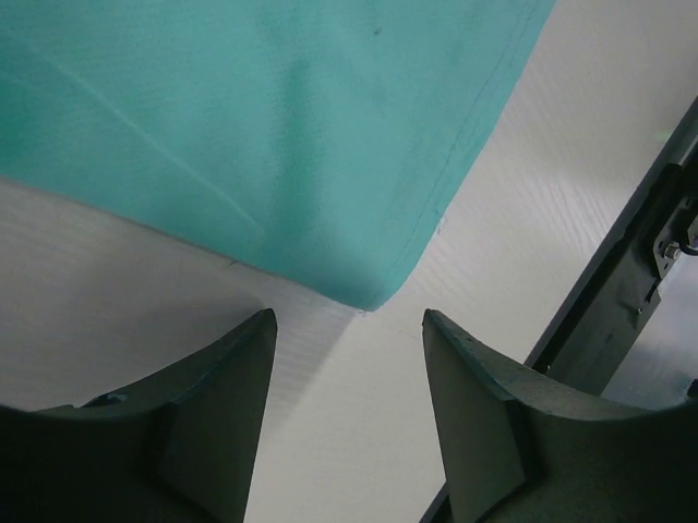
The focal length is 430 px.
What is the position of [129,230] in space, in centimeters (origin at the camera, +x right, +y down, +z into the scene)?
(-5.8, -1.0, 11.1)

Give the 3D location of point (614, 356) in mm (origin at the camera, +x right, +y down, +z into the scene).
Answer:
(245, 80, 389)

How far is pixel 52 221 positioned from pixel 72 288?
1.8 centimetres

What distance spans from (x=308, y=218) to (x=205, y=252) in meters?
0.03

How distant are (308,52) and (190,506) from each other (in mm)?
114

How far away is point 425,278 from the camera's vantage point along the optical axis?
0.635ft

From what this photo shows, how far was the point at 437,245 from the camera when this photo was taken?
190 millimetres

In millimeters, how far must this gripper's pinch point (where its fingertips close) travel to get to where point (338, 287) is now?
16

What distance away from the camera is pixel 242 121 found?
116 millimetres

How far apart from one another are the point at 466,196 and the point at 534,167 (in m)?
0.05

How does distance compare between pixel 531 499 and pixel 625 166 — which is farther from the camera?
pixel 625 166

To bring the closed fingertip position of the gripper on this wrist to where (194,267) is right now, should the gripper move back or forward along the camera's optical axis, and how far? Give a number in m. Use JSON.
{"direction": "back", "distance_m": 0.023}

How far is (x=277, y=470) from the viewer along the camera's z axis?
18.2cm

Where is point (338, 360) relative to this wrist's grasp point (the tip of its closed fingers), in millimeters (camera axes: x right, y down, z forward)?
(-3, 20, 29)

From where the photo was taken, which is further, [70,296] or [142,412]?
[70,296]

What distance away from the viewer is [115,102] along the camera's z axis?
0.321 feet

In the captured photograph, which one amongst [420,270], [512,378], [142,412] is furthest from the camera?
[420,270]

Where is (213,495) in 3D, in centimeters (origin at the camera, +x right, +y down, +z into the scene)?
(-2.8, 4.6, 8.6)

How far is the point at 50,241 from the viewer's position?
0.335ft

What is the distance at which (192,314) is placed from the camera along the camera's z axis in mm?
131

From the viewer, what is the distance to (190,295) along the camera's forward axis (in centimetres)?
12.9

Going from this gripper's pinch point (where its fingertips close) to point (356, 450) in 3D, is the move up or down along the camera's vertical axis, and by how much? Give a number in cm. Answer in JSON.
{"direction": "down", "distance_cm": 7.2}

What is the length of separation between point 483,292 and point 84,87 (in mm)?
194

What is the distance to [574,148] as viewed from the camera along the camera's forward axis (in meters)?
0.23

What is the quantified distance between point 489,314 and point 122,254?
189mm

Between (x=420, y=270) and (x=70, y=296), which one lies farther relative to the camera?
(x=420, y=270)

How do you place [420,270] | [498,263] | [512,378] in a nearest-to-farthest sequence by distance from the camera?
1. [512,378]
2. [420,270]
3. [498,263]
